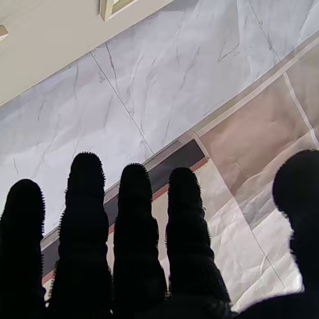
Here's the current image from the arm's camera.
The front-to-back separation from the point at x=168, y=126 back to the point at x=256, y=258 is 124 millimetres.
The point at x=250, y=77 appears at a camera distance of 676 millimetres.
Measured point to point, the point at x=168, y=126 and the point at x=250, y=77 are 269 millimetres apart.
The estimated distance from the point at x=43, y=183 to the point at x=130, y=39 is 375 millimetres.
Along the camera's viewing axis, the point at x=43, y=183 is 505 millimetres out.
